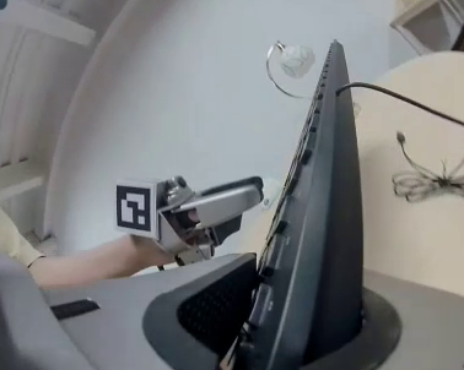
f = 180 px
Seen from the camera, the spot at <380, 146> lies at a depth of 12.6 inches.
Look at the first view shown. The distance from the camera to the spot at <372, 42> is 36.1 inches.
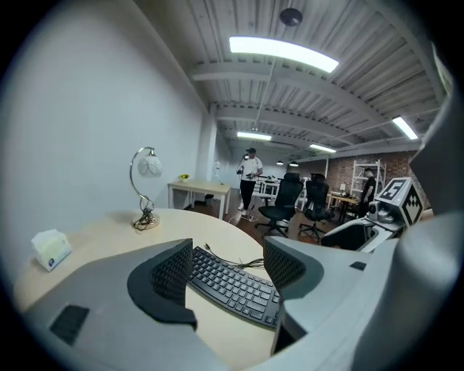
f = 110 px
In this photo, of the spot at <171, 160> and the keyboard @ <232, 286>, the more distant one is the spot at <171, 160>.
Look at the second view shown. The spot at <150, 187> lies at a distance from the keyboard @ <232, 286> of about 61.0 inches.
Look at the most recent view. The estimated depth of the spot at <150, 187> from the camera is 51.5 inches.
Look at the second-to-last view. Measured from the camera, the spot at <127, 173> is 62.5 inches away.
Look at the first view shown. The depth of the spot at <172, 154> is 57.6 inches.
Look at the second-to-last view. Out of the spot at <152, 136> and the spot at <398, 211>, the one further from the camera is the spot at <152, 136>.
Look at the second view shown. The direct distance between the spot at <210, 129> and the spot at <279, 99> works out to 79.1 inches.
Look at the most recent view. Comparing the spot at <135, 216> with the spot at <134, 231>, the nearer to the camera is the spot at <134, 231>.
